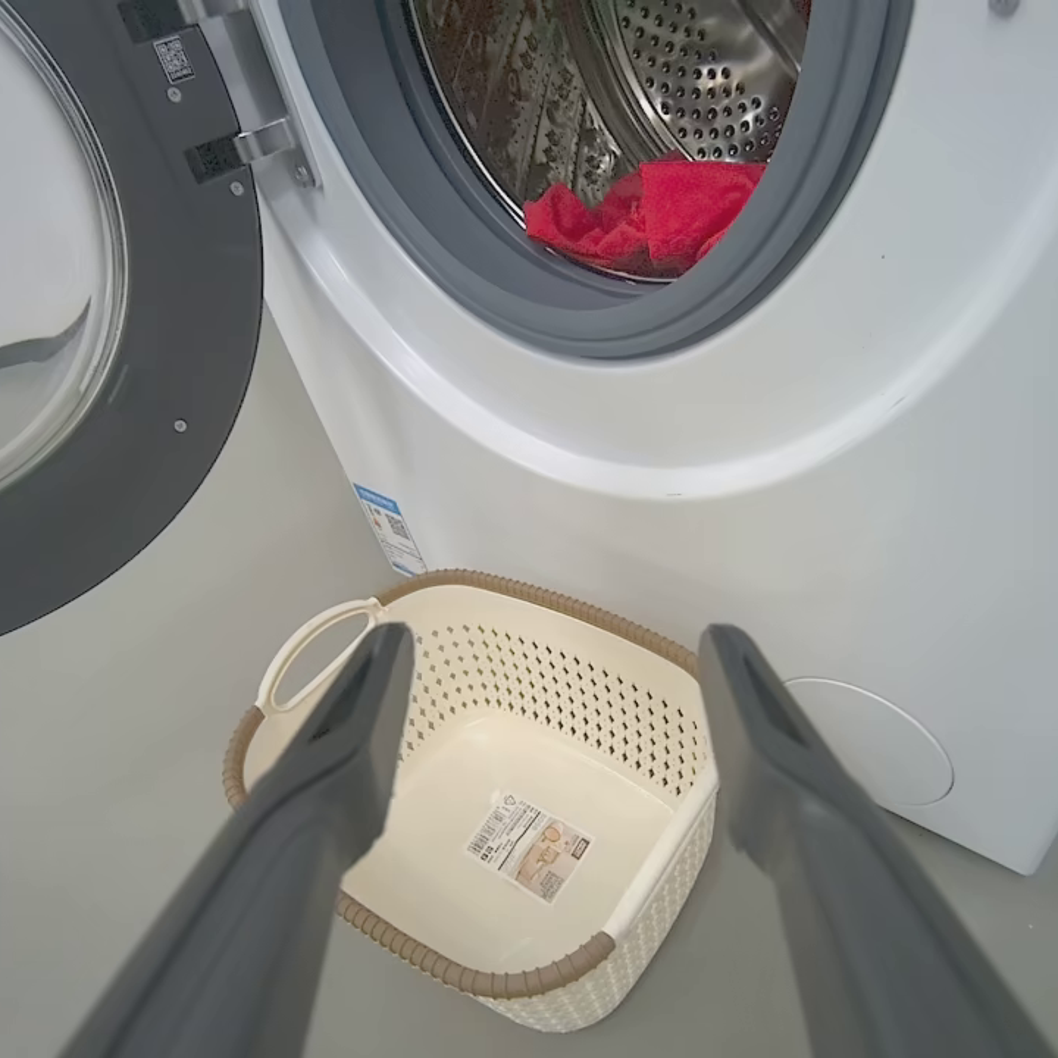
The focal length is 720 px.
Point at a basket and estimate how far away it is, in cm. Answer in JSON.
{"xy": [516, 886], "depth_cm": 45.2}
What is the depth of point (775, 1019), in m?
0.371
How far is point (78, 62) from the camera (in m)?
0.355
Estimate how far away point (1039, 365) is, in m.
0.227
